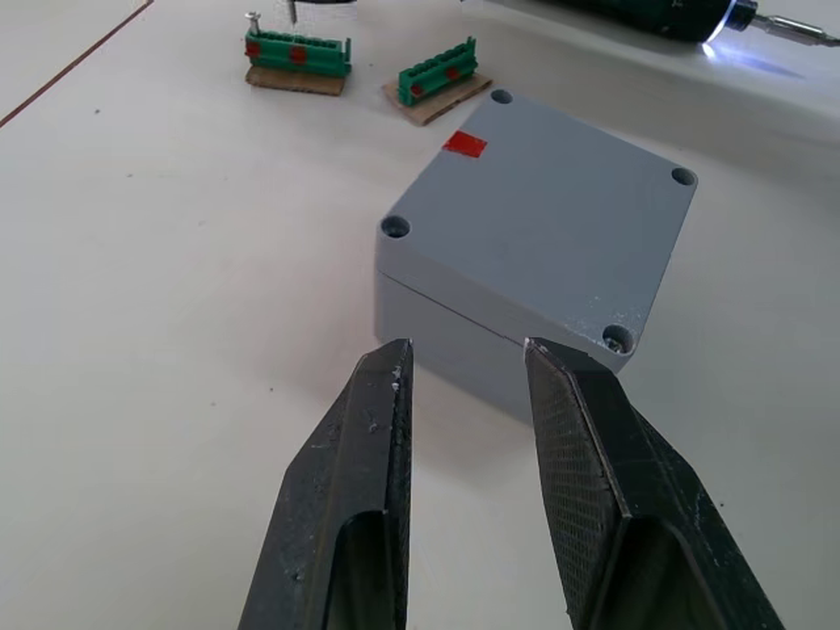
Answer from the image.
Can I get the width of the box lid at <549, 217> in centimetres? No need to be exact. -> Something like 7 cm.
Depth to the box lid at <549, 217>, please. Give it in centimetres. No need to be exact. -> 14 cm.
